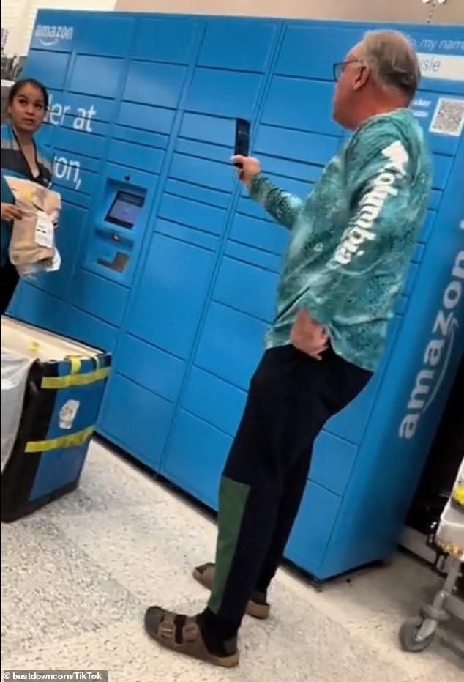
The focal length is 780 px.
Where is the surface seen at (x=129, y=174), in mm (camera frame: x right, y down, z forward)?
(-352, -573, 2684)

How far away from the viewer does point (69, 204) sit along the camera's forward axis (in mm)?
2527

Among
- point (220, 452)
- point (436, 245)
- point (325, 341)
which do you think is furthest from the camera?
point (220, 452)

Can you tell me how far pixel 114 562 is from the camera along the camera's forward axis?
1.86 meters

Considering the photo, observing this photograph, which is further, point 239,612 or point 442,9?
point 442,9

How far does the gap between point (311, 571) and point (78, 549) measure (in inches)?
27.8

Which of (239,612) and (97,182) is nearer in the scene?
(239,612)

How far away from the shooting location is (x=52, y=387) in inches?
50.1

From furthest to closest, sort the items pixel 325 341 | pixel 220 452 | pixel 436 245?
pixel 220 452, pixel 436 245, pixel 325 341

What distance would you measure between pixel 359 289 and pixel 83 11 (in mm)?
1646

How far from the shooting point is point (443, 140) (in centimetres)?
198

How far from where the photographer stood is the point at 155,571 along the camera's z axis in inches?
76.8

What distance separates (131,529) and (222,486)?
525 mm

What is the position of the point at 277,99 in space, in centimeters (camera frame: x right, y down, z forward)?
(13, -72, 232)

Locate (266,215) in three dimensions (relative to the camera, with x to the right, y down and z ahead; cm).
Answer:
(10, -37, 231)

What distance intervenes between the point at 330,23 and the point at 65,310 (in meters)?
1.21

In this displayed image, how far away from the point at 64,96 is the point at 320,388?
1598 mm

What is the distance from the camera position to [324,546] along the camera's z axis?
2.14 m

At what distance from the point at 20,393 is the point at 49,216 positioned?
478mm

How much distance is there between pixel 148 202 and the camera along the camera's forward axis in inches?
104

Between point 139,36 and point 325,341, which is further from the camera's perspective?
point 139,36

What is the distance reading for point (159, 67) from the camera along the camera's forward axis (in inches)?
105

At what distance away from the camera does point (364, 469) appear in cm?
212
